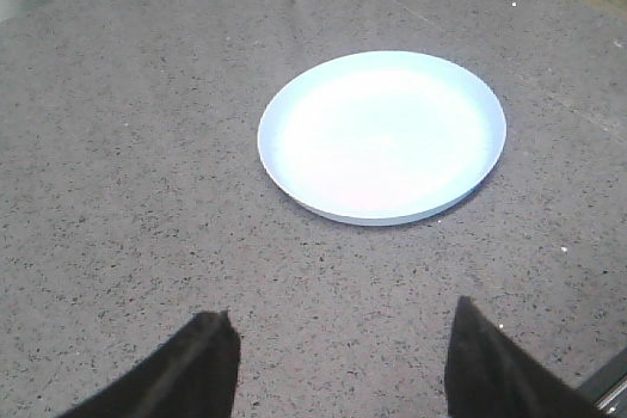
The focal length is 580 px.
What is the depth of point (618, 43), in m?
0.50
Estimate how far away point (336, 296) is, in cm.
36.7
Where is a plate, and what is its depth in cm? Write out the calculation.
Position in the image: (374, 139)
Endpoints: (258, 138), (504, 138)
Span in the image = 504 - 258 = 246 px
True span ≈ 18.1 cm
Distance from the camera = focal length × true span / span in the image = 580 × 18.1 / 246 = 42.7 cm
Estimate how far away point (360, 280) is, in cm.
37.4
